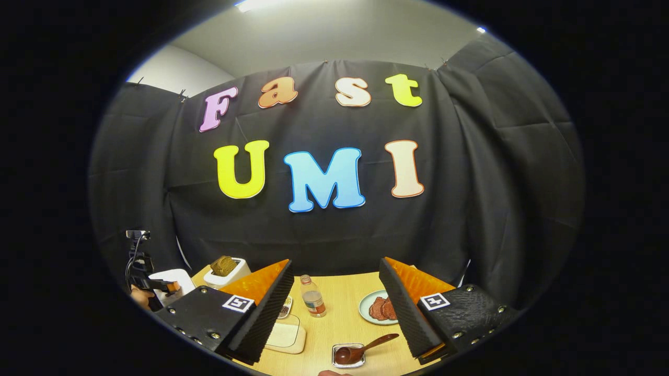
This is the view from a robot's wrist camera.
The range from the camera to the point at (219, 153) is 74 centimetres.
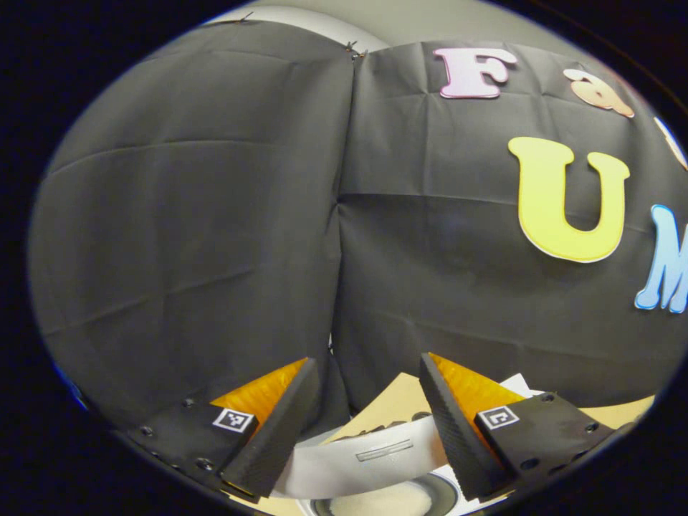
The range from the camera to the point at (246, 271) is 57 centimetres.
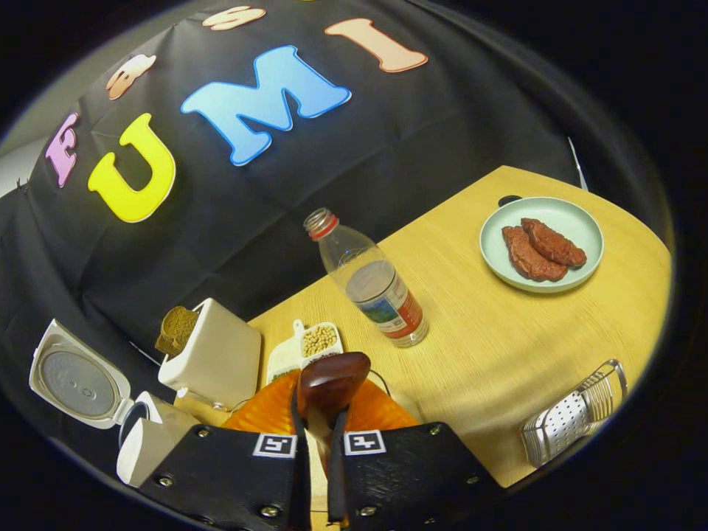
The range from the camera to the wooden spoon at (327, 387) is 8 centimetres.
